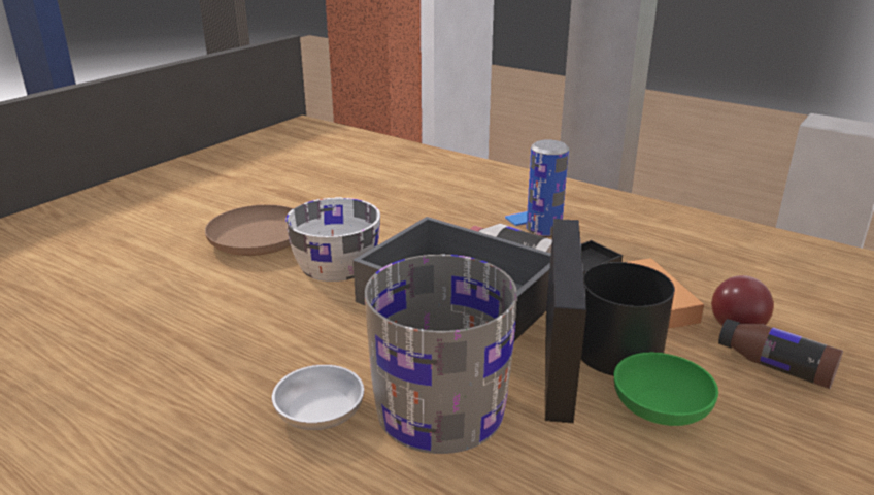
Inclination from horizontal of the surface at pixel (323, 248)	86°
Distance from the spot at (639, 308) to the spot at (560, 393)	12.2 centimeters
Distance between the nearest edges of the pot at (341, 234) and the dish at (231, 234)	1.4 centimeters
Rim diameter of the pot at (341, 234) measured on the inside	11.8 centimeters
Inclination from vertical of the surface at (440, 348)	0°
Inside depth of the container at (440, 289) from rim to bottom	13.3 centimeters
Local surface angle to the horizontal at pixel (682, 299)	0°
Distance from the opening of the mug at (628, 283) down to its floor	8.3 centimeters
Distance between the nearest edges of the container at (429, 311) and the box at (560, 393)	3.4 centimeters
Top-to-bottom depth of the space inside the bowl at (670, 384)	2.9 centimeters
